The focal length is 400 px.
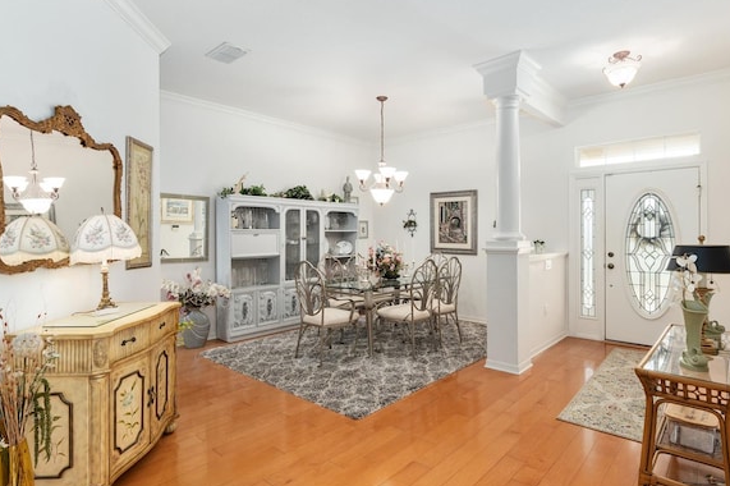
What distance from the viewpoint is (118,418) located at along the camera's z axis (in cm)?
217

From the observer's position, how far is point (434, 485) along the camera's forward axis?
7.21 feet

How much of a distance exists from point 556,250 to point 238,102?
15.0 feet

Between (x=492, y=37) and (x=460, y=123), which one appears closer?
(x=492, y=37)

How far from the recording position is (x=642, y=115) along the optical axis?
179 inches

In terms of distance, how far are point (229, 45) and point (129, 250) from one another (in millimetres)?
2100

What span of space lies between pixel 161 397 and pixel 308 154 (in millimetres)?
4524

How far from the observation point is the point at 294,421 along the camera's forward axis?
9.71 feet

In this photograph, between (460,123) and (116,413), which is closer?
(116,413)

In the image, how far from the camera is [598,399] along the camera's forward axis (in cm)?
322

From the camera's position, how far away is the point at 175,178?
494 cm

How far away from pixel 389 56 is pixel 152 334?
9.87 feet

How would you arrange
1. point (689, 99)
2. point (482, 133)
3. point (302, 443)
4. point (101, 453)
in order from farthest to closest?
1. point (482, 133)
2. point (689, 99)
3. point (302, 443)
4. point (101, 453)

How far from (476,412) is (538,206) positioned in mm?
3345

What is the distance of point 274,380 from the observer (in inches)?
147

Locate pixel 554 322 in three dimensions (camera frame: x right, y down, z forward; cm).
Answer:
(230, 97, 486)

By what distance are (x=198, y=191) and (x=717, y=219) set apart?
592 cm

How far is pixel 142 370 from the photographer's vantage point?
238 cm

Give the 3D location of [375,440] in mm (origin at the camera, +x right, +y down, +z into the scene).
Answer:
(70, 1292, 2672)

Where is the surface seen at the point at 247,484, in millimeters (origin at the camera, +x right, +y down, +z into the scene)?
(-639, 1314, 2253)

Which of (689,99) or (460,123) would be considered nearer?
(689,99)

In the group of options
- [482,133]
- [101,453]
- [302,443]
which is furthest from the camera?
[482,133]

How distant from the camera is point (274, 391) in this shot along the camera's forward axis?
11.5 feet
